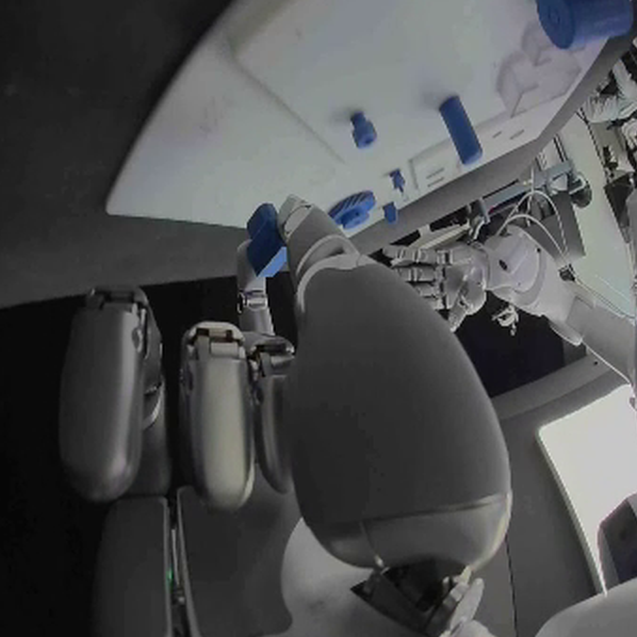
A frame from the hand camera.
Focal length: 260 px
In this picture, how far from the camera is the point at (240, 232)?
255 millimeters
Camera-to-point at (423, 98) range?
123 millimeters
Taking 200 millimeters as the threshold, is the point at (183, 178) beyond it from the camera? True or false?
False
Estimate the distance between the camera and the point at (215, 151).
123 millimeters
